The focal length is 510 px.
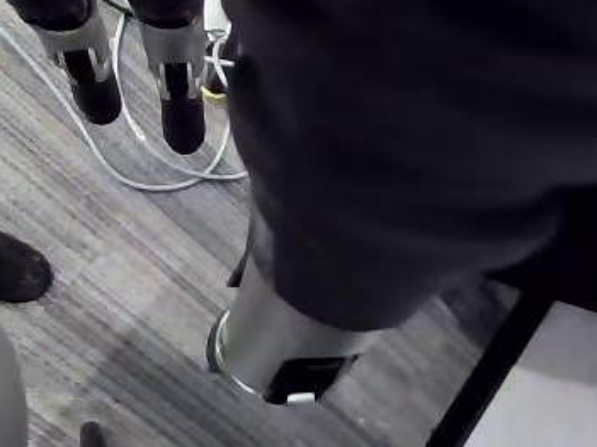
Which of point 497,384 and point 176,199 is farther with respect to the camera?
point 497,384

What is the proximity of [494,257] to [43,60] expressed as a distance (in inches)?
23.68

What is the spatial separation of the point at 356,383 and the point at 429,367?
0.12 metres

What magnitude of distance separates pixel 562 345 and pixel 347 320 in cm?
75.8

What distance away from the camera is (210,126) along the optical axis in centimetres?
63.6

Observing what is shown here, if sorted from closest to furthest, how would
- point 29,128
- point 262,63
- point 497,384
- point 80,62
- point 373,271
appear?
point 262,63
point 373,271
point 80,62
point 29,128
point 497,384

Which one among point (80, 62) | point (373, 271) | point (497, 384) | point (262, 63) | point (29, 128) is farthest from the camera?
point (497, 384)

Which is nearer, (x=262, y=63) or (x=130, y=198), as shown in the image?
(x=262, y=63)

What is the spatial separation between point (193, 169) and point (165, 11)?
51.1 centimetres

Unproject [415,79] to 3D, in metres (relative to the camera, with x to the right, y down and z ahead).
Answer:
(0.014, -0.017, 0.061)

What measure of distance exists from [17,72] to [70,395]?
0.38 m

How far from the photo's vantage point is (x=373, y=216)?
81 millimetres

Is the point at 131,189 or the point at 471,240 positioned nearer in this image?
the point at 471,240

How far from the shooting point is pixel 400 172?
2.87 inches

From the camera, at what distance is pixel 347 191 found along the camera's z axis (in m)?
0.08

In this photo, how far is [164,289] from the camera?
625 millimetres

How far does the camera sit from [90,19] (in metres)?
0.14

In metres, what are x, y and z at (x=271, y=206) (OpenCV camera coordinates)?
(-0.005, -0.003, 0.092)

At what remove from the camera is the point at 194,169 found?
632 millimetres

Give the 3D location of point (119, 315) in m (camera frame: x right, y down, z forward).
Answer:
(-0.215, 0.111, 0.605)

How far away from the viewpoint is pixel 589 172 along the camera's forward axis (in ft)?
0.22

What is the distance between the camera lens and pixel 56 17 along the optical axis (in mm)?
130

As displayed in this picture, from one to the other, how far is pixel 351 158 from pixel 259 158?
0.060ft
